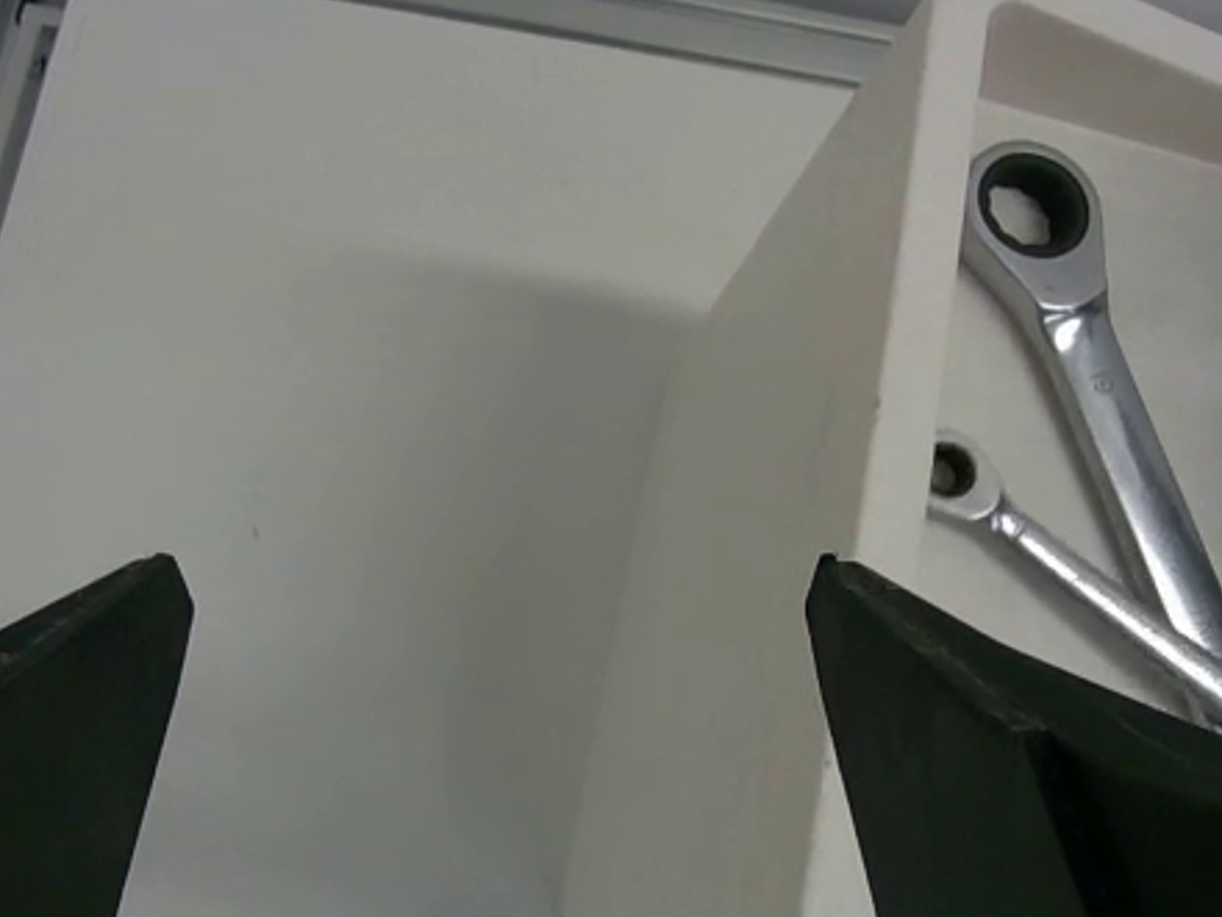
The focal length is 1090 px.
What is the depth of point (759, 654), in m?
0.254
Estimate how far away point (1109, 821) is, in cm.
7.1
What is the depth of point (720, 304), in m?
0.426
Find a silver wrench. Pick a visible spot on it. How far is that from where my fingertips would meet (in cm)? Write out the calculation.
Where the fingertips would meet: at (494, 580), depth ≈ 14.9 cm
Silver wrench: at (1048, 284), depth ≈ 26.3 cm
Ahead = object depth - fingertip depth = 26.3 - 14.9 = 11.4 cm
Right of the fingertips ≈ 12.9 cm
Down from the fingertips ≈ -5.7 cm
Distance = √(ahead² + right² + down²) = √(11.4² + 12.9² + (-5.7)²) = 18.1 cm
